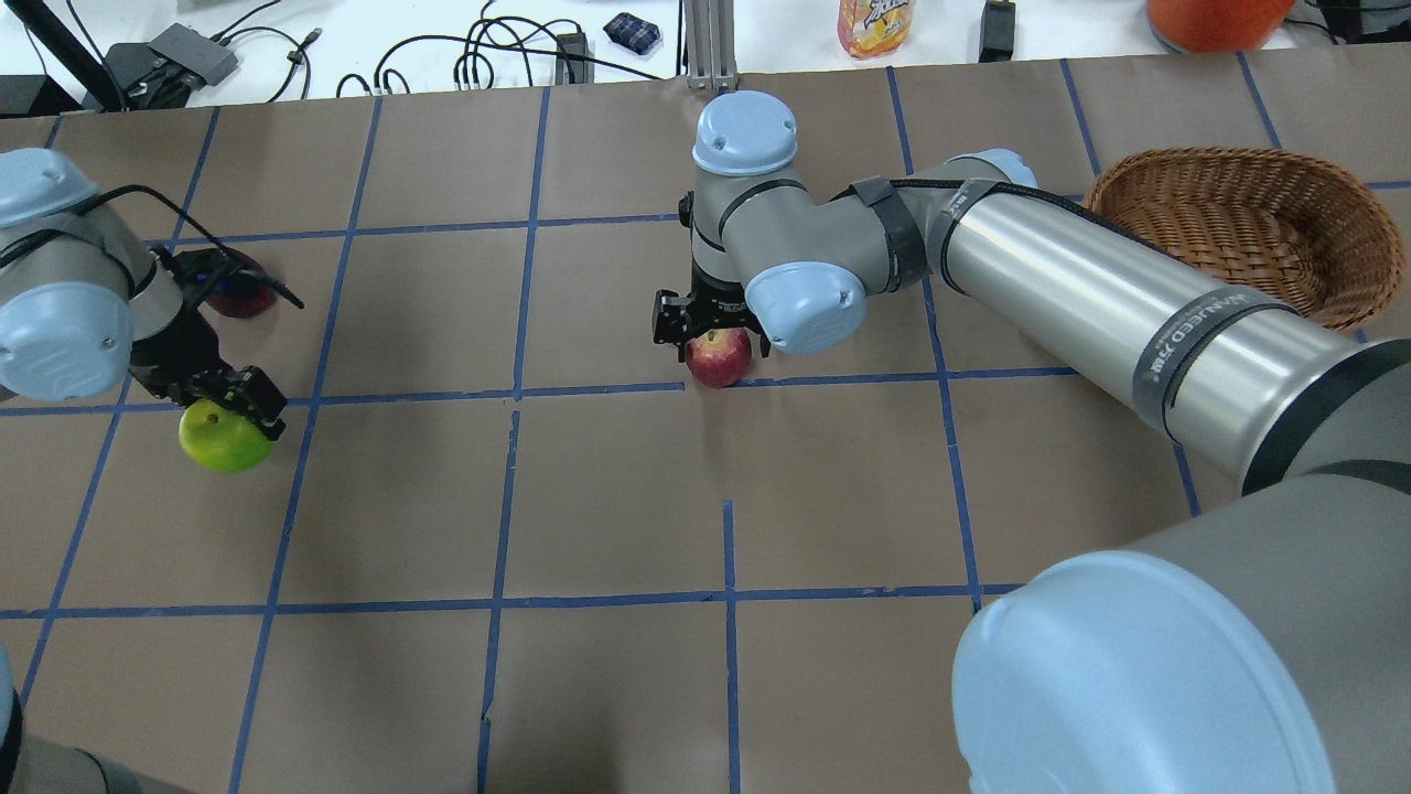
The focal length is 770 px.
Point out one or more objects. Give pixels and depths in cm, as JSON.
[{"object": "black cable bundle", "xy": [570, 47], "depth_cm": 118.6}, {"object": "orange juice bottle", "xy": [865, 29], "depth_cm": 115.2}, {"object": "dark checkered pouch", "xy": [636, 35], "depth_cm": 120.9}, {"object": "orange bucket with lid", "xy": [1191, 27], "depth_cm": 110.9}, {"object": "black power adapter", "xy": [995, 43], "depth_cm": 115.5}, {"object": "aluminium frame post", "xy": [711, 63], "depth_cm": 102.8}]
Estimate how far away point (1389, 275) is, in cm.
83.0
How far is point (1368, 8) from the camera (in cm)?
107.6
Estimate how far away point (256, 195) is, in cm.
104.1
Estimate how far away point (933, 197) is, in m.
0.540
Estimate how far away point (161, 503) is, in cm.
86.5
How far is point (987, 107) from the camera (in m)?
1.035
